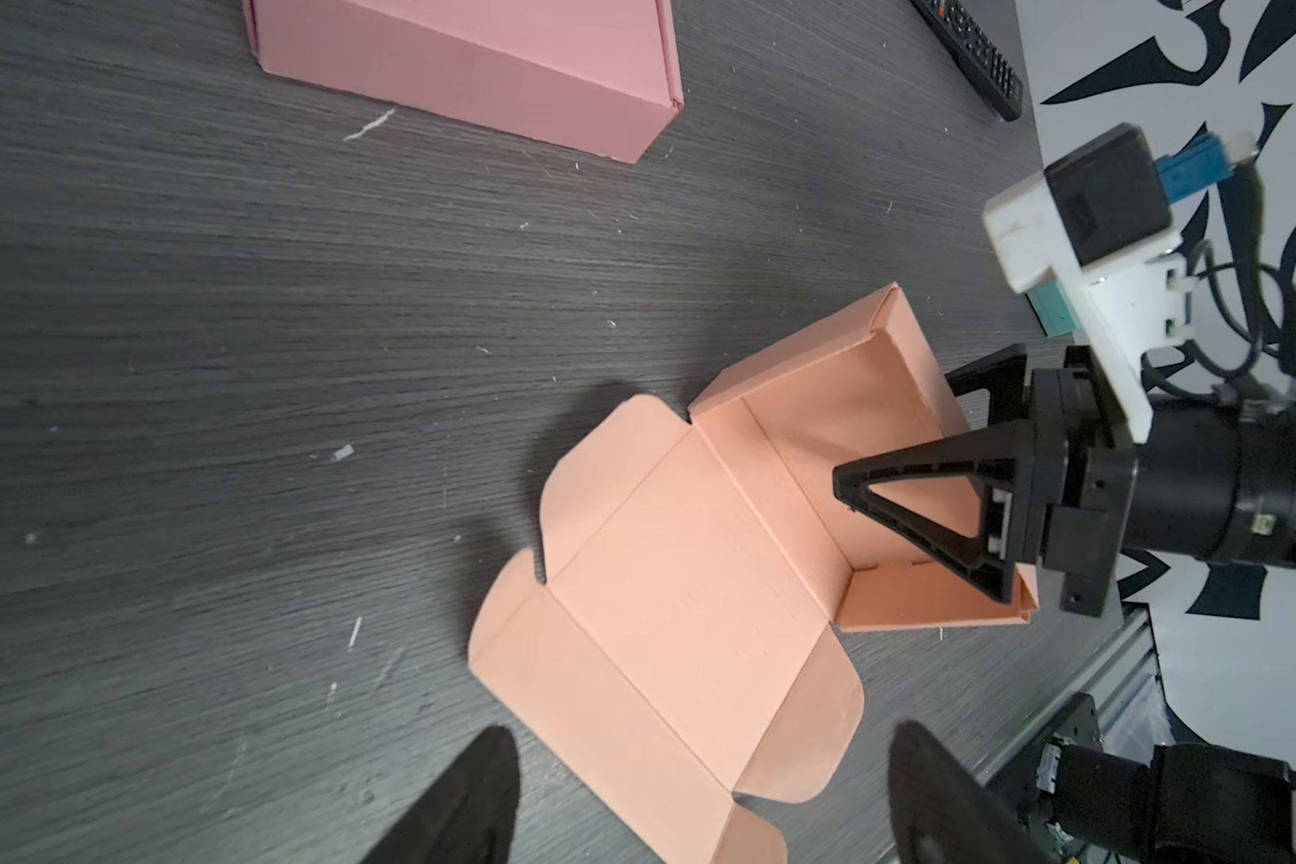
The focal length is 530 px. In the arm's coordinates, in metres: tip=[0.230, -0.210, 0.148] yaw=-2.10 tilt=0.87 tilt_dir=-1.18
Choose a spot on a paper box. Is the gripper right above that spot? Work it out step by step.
Paper box: pixel (554, 70)
Spot straight below the gripper: (484, 658)
Offset right in the picture ≈ 0.000 m
Offset up in the picture ≈ 0.206 m
Picture right, in the arm's axes = (cos(yaw), sin(yaw)) = (cos(-2.10), sin(-2.10)) = (-0.505, -0.863)
Picture up, in the arm's axes = (-sin(yaw), cos(yaw)) = (0.863, -0.505)
Move = offset right × picture right + offset up × picture up = 0.000 × (-0.505, -0.863) + 0.206 × (0.863, -0.505) = (0.178, -0.104) m
Goal = tip + move = (0.230, -0.210) + (0.178, -0.104) = (0.408, -0.314) m
Distance to move = √(0.178² + (-0.104)²) = 0.206 m
Lined up (within 0.02 m)? 0.206 ≥ 0.02, so no
